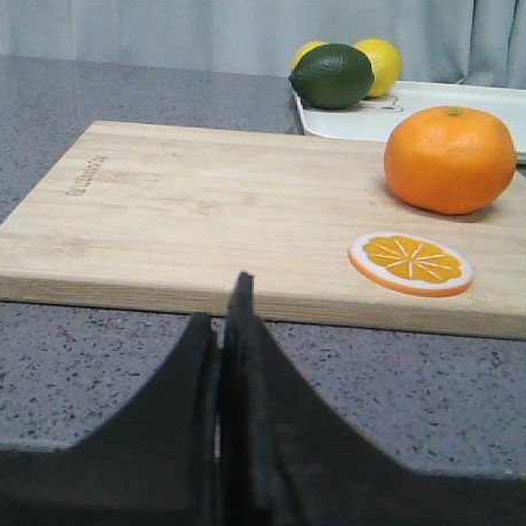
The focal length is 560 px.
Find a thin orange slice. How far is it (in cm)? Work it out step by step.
Pixel: (408, 263)
Opposite edges: (348, 250), (471, 277)
Size in pixels = sqrt((471 - 348)^2 + (277 - 250)^2) = 126 px
True size ≈ 5.8 cm
Depth = focal length * true size / size in pixels = 560 * 5.8 / 126 = 25.8 cm
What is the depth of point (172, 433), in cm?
7.3
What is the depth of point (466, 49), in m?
0.735
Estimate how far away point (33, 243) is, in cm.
27.3
